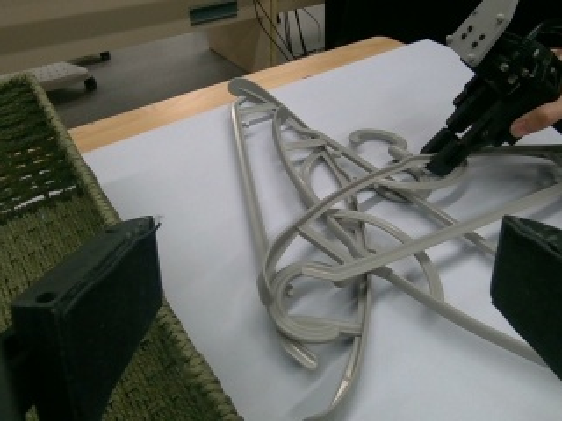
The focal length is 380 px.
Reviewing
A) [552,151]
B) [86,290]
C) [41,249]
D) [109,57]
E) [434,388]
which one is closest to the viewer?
[86,290]

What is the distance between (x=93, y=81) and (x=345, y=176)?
1.692m

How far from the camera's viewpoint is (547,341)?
0.077 meters

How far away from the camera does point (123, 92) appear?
1.712 metres

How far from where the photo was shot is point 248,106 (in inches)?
19.21

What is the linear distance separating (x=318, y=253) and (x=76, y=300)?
26.7cm

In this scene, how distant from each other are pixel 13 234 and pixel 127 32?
1226 mm

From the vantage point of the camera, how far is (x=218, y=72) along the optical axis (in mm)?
1870

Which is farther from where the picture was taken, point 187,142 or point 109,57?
point 109,57

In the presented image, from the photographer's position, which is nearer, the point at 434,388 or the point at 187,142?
the point at 434,388

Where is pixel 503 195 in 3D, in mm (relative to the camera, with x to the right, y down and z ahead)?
(224, -15, 378)

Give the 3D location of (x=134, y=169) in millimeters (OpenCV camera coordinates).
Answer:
(-153, -43, 399)

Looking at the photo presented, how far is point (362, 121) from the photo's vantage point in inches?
18.59

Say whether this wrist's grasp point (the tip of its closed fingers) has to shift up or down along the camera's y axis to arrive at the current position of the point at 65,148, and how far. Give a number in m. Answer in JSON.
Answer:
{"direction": "up", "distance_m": 0.044}

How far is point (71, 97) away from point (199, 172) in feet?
5.207

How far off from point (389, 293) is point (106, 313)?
10.03 inches

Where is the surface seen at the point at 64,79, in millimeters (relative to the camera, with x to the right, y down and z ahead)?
(-910, -549, 1604)

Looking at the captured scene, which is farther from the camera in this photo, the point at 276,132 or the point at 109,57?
the point at 109,57

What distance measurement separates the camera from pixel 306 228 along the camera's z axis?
0.323 m

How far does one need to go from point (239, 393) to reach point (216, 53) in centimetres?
207.5

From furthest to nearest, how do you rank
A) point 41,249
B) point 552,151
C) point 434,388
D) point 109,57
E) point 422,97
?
point 109,57 > point 422,97 > point 552,151 > point 41,249 > point 434,388

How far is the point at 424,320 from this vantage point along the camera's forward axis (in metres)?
0.277

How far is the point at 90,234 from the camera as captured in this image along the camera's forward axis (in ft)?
1.070

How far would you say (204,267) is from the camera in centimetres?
30.9

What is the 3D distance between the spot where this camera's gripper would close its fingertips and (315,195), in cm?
24.9

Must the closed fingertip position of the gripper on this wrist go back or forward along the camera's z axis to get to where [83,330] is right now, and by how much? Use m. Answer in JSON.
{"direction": "back", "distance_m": 0.050}

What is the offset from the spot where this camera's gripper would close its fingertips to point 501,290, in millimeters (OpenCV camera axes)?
(41, 12, -24)
